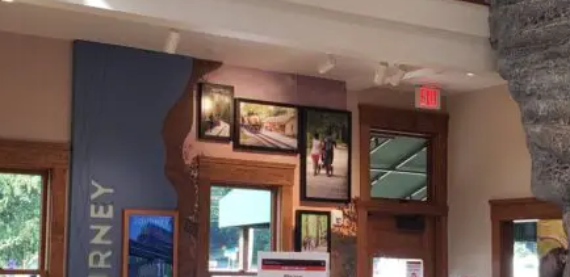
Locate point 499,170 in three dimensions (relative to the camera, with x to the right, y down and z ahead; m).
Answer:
(2.06, 0.30, 9.01)

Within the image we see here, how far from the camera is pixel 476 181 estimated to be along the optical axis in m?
9.26

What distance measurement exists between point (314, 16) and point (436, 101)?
243cm

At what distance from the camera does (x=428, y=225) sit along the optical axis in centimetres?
951

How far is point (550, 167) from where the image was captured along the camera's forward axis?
6540 mm

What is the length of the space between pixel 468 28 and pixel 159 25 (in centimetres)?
244

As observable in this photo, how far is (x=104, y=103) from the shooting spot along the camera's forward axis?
749 centimetres

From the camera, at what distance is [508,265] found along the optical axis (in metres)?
8.91

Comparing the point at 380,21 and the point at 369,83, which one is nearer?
the point at 380,21

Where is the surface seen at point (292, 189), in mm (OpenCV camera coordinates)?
(65, 461, 8441)

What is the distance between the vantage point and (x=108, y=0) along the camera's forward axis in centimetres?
579

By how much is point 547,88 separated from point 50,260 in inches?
153

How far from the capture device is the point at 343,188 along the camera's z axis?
8.76m

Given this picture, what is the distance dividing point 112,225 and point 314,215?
2.00m

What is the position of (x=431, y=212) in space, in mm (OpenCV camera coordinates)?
(1471, 740, 9430)

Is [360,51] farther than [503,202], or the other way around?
[503,202]

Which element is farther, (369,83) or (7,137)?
(369,83)

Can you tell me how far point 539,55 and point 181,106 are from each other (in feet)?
9.48

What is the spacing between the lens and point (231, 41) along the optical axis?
7.36 m

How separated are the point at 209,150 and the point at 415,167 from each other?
2.56 meters

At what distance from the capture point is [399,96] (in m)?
9.37
